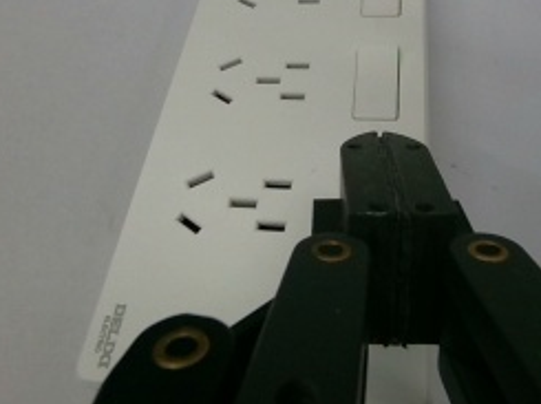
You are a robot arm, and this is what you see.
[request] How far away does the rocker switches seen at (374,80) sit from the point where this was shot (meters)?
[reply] That's 0.153 m.
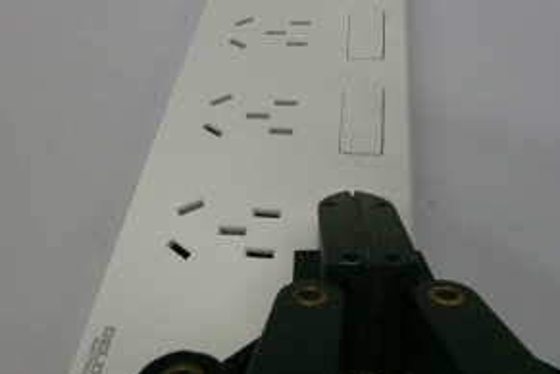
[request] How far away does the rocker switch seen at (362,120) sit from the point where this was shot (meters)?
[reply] That's 0.139 m.
